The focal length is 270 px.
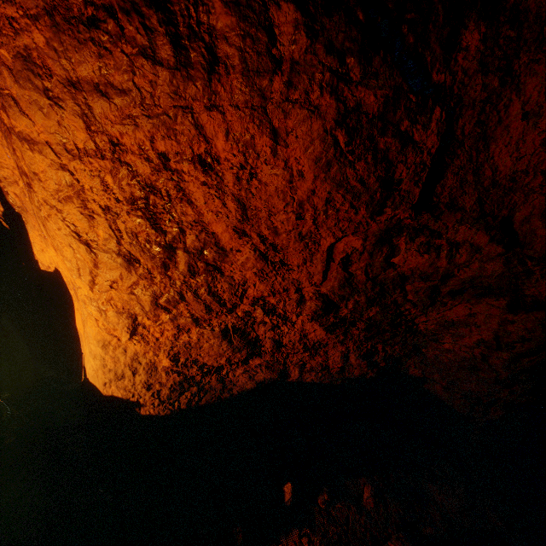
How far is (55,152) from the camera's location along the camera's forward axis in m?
1.54

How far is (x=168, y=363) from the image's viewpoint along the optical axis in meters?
2.15

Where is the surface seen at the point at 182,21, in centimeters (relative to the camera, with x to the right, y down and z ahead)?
(-37, -104, 113)

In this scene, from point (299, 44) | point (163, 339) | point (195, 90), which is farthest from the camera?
point (163, 339)

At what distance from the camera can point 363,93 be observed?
1173 millimetres

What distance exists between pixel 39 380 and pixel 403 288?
3437 millimetres

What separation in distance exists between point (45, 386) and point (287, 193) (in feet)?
10.3

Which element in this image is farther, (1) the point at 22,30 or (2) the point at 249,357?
(2) the point at 249,357

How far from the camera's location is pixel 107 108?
140 cm

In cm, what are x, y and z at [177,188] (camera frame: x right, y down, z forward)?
(-56, -49, 160)

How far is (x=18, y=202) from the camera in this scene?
223cm

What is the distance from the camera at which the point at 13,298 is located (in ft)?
9.30

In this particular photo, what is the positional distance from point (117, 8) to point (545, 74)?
5.71 ft

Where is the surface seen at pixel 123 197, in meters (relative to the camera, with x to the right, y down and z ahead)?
(-0.90, -0.45, 1.64)

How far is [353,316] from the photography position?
204cm

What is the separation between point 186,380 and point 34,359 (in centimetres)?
222

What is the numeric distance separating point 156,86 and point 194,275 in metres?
1.08

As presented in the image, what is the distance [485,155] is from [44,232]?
2851 millimetres

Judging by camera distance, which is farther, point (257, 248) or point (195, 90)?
point (257, 248)

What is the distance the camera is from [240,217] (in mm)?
1632

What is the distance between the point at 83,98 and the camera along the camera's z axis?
140cm

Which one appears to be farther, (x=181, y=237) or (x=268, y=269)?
(x=268, y=269)

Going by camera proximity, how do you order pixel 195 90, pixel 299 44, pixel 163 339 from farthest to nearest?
pixel 163 339, pixel 195 90, pixel 299 44
